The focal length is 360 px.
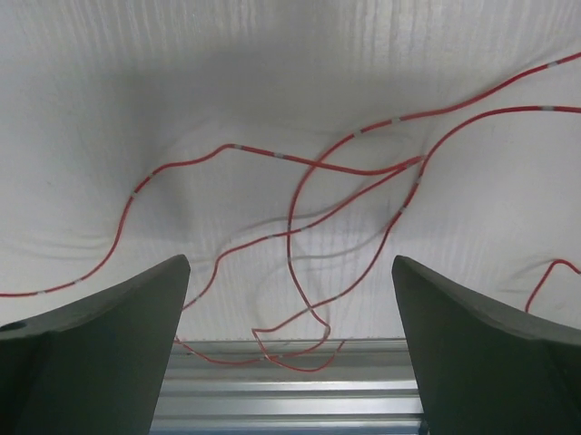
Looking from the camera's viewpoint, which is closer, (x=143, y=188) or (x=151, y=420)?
(x=151, y=420)

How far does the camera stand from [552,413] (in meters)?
0.06

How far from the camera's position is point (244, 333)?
199 mm

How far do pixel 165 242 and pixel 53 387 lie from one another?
101 mm

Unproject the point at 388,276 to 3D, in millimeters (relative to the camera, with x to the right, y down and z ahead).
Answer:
(47, 27, 173)

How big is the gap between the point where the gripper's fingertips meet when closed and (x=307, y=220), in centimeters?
2.1

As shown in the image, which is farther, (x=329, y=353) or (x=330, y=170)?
(x=329, y=353)

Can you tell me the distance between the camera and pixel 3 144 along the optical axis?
13.7 centimetres

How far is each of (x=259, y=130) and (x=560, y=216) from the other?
0.13 metres

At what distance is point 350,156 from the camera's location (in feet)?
0.45

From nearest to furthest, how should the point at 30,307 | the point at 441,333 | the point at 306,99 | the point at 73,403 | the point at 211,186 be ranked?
the point at 73,403 → the point at 441,333 → the point at 306,99 → the point at 211,186 → the point at 30,307

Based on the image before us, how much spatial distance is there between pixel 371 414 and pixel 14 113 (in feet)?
0.85

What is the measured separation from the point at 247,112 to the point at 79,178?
76 mm

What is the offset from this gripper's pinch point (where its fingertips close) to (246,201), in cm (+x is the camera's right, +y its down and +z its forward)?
(-1.8, -2.6, 0.0)

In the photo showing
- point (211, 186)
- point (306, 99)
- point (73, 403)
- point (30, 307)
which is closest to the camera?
point (73, 403)

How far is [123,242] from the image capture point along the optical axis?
0.16 metres

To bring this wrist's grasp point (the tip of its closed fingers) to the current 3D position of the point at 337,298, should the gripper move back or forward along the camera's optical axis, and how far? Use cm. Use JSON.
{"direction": "forward", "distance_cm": 3.2}

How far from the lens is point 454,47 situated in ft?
0.38

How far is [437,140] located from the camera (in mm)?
133

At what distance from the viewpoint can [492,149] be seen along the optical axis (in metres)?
0.13

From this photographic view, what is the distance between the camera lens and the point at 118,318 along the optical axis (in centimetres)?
8.8

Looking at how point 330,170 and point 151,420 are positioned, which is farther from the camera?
point 330,170

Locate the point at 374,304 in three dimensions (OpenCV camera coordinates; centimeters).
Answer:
(4.3, 4.3, 18.4)

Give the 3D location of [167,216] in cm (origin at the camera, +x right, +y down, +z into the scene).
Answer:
(-5.4, -0.3, 15.5)

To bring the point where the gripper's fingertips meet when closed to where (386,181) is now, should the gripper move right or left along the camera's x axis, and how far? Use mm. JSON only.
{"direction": "right", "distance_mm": 40}

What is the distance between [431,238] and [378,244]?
0.078 ft

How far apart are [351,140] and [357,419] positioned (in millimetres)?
202
